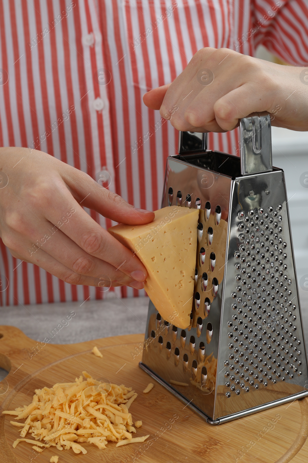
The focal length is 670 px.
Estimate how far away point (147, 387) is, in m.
0.57
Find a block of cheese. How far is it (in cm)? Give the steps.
Pixel: (166, 258)
Edge pixels: (158, 209), (179, 327)
Size in pixels = sqrt((179 - 158)^2 + (327 - 209)^2) = 120 px
True size ≈ 9.3 cm
Depth = focal length * true size / size in pixels = 670 * 9.3 / 120 = 51.9 cm
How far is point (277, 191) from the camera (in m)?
0.52
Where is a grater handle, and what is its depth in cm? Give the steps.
Pixel: (256, 145)
Edge pixels: (255, 173), (256, 116)
Size in pixels = sqrt((256 - 255)^2 + (173 - 116)^2) = 57 px
True size ≈ 4.2 cm
Depth = focal length * true size / size in pixels = 670 * 4.2 / 57 = 49.4 cm
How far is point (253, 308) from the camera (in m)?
0.53
